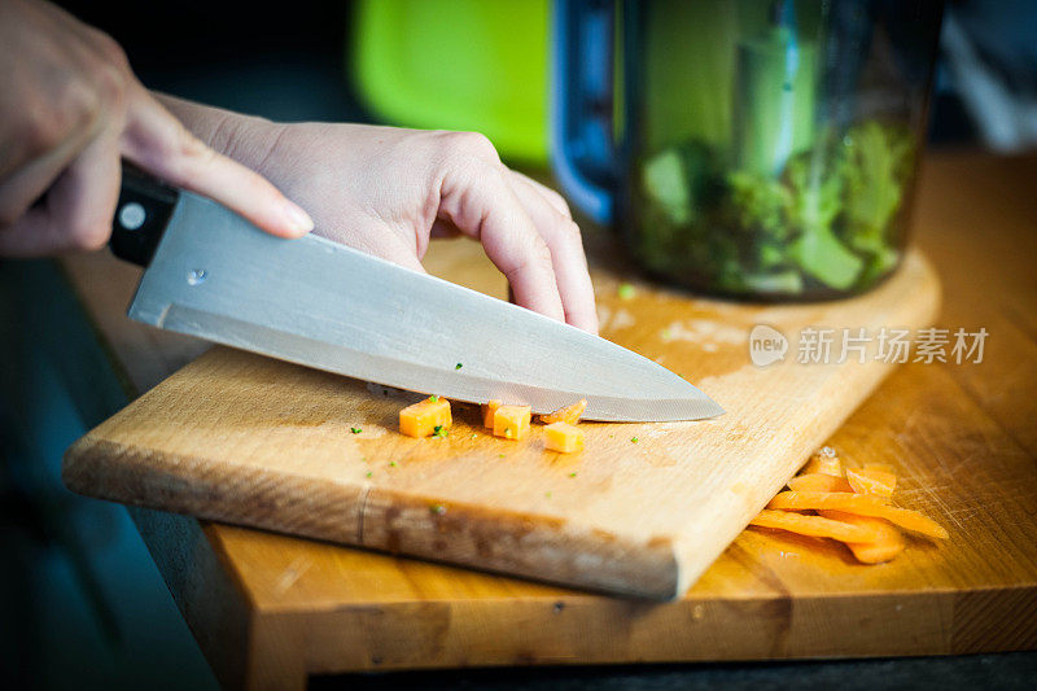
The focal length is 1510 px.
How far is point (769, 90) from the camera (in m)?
0.645
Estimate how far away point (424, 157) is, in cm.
58.6
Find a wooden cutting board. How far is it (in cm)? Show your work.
Pixel: (491, 480)
Opposite edges: (70, 486), (932, 318)
Apparent size = sqrt((932 - 70)^2 + (486 - 318)^2) = 878 px
Real size ≈ 31.3 cm
Distance from the camera = focal length * real size / apparent size = 1510 * 31.3 / 878 = 53.8 cm
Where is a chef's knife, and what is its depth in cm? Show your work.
Pixel: (370, 316)
Opposite edges: (110, 244), (722, 410)
Apparent size = sqrt((722 - 110)^2 + (410 - 244)^2) = 634 px
Real size ≈ 23.2 cm
Distance from the camera = focal length * real size / apparent size = 1510 * 23.2 / 634 = 55.3 cm
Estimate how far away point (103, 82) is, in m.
0.487
